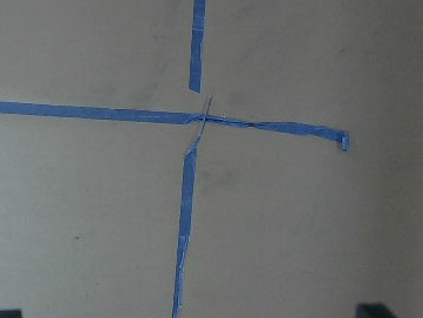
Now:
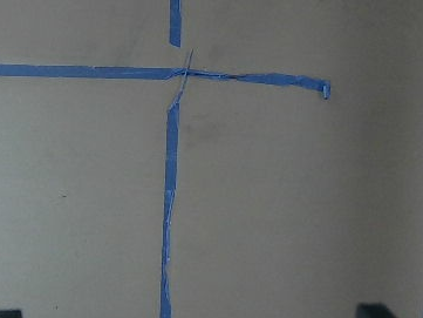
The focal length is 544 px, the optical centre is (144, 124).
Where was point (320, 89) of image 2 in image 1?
[339, 140]
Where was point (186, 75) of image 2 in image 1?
[205, 121]
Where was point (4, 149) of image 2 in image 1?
[19, 187]
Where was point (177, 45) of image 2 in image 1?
[196, 90]
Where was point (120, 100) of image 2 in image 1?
[137, 143]
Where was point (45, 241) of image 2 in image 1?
[55, 282]
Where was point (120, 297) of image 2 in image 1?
out of view
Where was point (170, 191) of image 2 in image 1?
[184, 237]
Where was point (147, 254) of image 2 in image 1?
[158, 299]
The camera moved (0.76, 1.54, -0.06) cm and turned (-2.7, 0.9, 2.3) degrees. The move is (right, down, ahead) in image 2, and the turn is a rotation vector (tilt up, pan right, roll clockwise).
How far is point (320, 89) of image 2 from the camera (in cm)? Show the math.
Match in image 1: (339, 140)
Lens distortion: small
Corrected for the turn = (339, 140) rotated by (2.7, -0.9, -2.3) degrees = (329, 107)
Parallax in y = 107 − 89 = 18 px
Pixels from centre = 107 − 124 = -17 px
Depth = (focal length × move down − pixels from centre × move ahead) / parallax = (544 × 1.54 − (-17) × (-0.06)) / 18 = (837.76 − 1.02) / 18 = 836.74 / 18 = 46.5 cm
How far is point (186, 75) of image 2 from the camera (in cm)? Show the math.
Match in image 1: (205, 121)
Lens distortion: small
Corrected for the turn = (205, 121) rotated by (2.7, -0.9, -2.3) degrees = (196, 93)
Parallax in y = 93 − 75 = 18 px
Pixels from centre = 93 − 124 = -31 px
Depth = (focal length × move down − pixels from centre × move ahead) / parallax = (544 × 1.54 − (-31) × (-0.06)) / 18 = (837.76 − 1.86) / 18 = 835.9 / 18 = 46.4 cm
